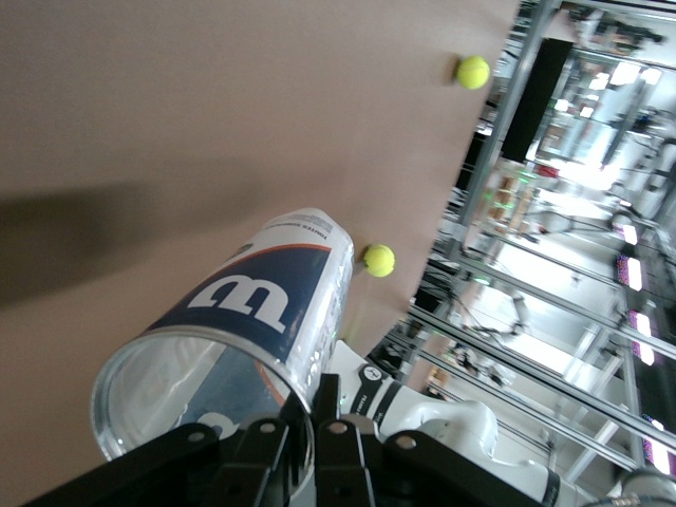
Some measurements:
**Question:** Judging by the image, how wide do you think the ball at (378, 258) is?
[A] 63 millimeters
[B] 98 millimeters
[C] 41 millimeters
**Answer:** A

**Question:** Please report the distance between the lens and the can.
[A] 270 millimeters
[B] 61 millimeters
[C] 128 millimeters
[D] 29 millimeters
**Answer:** C

